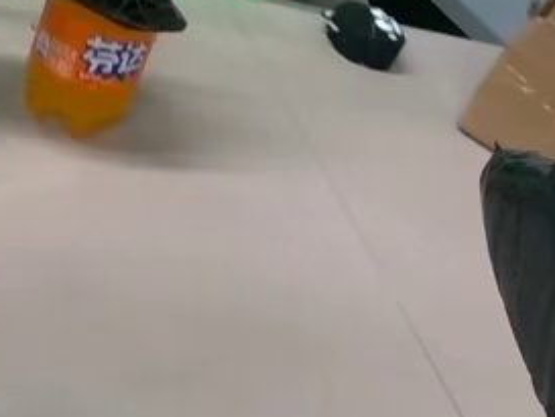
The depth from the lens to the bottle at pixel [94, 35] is 389 millimeters.
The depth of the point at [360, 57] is 645 millimeters.
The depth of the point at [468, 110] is 616 millimeters.
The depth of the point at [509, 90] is 594 millimeters.
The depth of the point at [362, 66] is 649 millimeters.
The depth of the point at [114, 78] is 411 millimeters.
